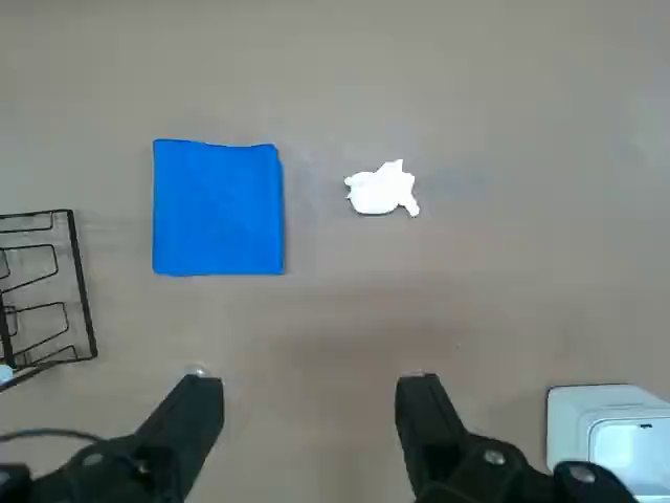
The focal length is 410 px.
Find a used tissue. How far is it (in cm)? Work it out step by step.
Pixel: (382, 193)
Endpoints: (346, 196), (413, 187)
Size in pixels = √((413 - 346)² + (196 - 187)²) = 68 px
Real size ≈ 9.6 cm
Distance from the camera = focal length × real size / size in pixels = 410 × 9.6 / 68 = 57.9 cm
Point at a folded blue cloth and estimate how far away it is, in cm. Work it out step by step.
Pixel: (219, 208)
Endpoints: (152, 207), (284, 207)
Size in pixels = 284 - 152 = 132 px
Real size ≈ 18.5 cm
Distance from the camera = focal length × real size / size in pixels = 410 × 18.5 / 132 = 57.5 cm
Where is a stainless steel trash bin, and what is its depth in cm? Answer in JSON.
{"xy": [607, 440], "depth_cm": 55.4}
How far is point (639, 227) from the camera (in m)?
0.596
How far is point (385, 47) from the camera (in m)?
0.568
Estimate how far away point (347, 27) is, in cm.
56.5
